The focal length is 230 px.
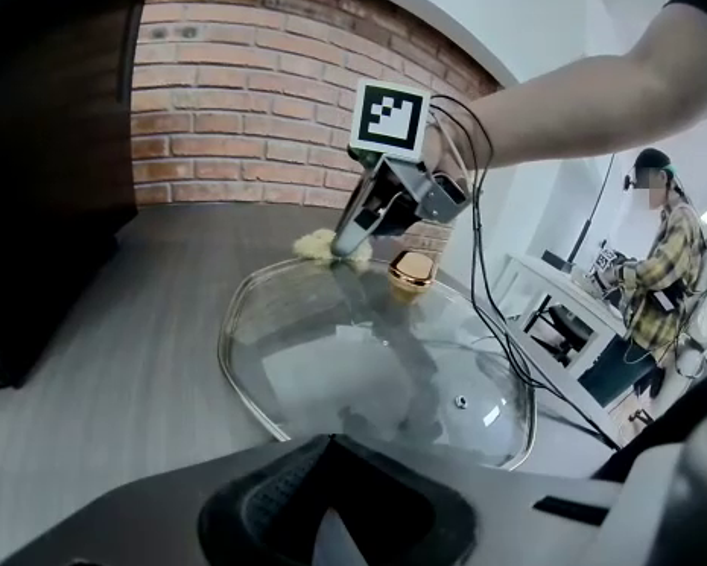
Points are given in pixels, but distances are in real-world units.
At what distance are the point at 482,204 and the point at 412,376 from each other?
99.9cm

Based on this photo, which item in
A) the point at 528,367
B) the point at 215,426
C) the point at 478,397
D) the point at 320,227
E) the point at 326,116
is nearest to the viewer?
the point at 215,426

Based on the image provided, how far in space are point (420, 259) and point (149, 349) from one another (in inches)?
9.27

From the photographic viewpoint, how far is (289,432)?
112mm

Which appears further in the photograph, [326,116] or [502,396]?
[326,116]

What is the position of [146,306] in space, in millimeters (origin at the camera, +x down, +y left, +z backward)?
(16, 196, -168)

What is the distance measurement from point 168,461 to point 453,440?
17.5 centimetres

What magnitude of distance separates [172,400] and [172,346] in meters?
0.052

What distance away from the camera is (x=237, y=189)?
1.873 ft

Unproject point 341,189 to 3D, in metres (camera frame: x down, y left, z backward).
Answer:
(-0.300, 0.035, -0.722)

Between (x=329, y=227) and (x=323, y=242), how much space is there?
23.7cm

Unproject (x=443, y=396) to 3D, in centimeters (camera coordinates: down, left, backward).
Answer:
(8.5, -7.1, -15.9)

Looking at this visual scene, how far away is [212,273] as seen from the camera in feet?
0.797

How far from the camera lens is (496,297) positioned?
1.070 metres

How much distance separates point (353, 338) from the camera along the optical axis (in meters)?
0.197

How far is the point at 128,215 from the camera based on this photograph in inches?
11.14

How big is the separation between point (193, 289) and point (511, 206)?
1.109m

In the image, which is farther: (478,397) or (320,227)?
(320,227)

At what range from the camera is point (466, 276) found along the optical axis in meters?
1.013

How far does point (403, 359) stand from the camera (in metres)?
0.188

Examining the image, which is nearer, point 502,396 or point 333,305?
point 502,396

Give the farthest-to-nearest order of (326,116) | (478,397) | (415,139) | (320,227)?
(326,116), (320,227), (415,139), (478,397)

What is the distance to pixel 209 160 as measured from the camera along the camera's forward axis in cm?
49.9
